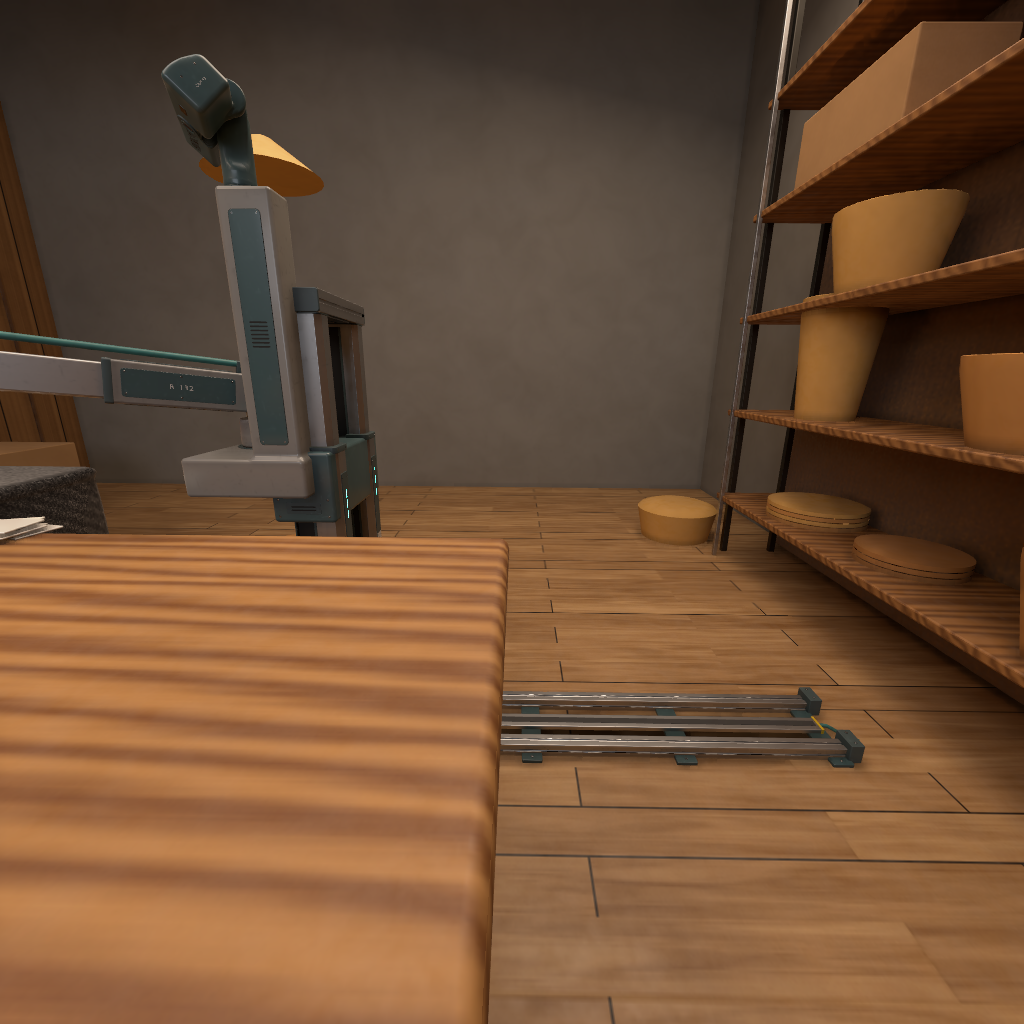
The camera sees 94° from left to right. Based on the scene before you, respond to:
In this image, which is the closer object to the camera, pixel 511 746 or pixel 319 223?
pixel 511 746

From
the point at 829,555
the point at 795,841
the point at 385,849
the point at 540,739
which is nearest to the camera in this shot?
the point at 385,849

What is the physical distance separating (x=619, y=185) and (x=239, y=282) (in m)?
4.007

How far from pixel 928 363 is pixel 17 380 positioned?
2.916 meters

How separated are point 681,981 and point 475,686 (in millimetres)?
880

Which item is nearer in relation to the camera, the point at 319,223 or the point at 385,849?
the point at 385,849

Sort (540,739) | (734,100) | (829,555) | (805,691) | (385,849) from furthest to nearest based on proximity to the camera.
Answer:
(734,100) → (829,555) → (805,691) → (540,739) → (385,849)

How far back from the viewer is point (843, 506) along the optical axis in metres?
2.282

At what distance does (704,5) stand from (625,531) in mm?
4049

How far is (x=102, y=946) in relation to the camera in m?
0.256

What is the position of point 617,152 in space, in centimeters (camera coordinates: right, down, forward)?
(86.3, -294.0, 387.9)

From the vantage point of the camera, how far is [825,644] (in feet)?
6.508

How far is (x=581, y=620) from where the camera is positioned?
2.160 m

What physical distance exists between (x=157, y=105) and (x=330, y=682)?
549.9cm

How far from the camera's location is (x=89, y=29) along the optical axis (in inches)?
145.18

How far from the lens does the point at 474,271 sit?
13.577 ft

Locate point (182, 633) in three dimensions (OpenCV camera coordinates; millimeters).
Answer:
(-390, 144, 561)

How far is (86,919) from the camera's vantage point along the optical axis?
269 millimetres

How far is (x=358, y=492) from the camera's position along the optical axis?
1285mm

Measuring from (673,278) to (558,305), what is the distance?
101.9cm

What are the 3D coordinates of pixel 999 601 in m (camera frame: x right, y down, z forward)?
(1.571, 0.289, 1.529)

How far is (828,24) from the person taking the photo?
278.9cm

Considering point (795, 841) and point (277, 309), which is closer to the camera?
point (277, 309)
